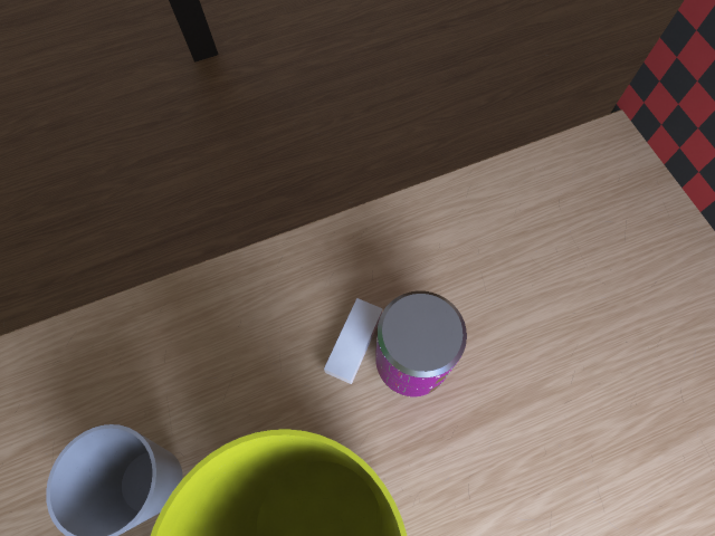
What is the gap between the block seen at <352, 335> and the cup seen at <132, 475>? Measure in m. 0.158
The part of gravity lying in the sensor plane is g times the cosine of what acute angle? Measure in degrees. 67
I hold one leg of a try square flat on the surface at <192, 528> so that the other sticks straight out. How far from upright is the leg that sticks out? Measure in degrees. 90
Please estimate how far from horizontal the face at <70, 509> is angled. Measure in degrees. 82
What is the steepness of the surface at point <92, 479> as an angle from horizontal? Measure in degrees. 82
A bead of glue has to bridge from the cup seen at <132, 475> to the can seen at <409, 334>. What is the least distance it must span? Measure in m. 0.196
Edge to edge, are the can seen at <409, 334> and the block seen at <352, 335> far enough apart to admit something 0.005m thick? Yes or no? Yes
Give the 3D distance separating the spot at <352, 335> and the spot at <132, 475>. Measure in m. 0.245
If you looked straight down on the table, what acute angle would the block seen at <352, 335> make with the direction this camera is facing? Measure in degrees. 27
